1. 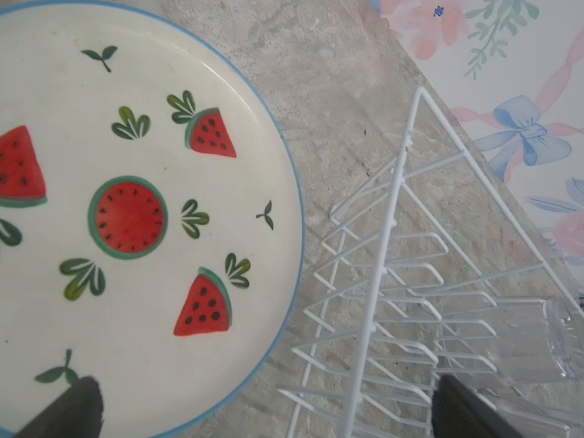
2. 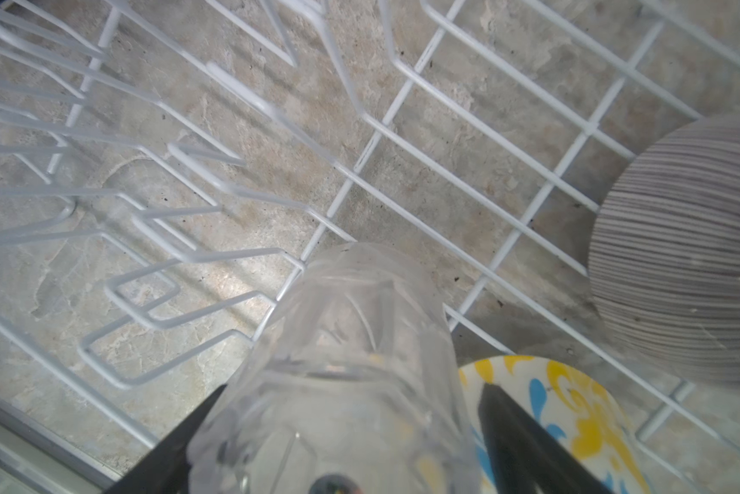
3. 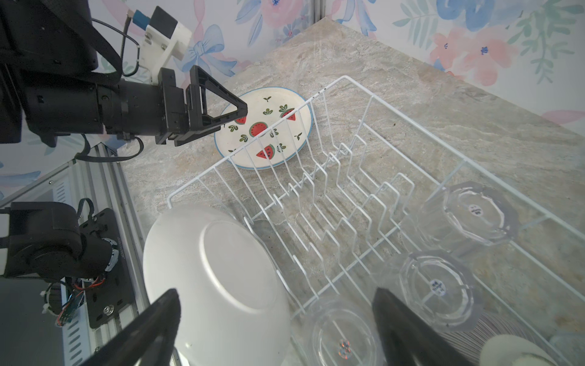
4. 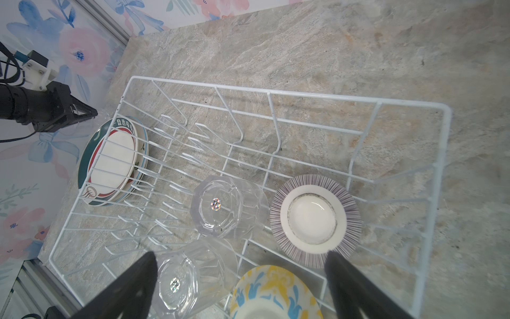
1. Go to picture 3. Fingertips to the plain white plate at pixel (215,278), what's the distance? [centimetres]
Approx. 11.2 centimeters.
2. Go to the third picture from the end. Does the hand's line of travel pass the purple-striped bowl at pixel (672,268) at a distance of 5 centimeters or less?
No.
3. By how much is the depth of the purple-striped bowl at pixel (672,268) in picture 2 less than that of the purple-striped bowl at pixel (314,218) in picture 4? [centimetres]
8.2 centimeters.
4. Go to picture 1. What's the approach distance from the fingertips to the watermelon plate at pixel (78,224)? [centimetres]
Approx. 8.2 centimeters.
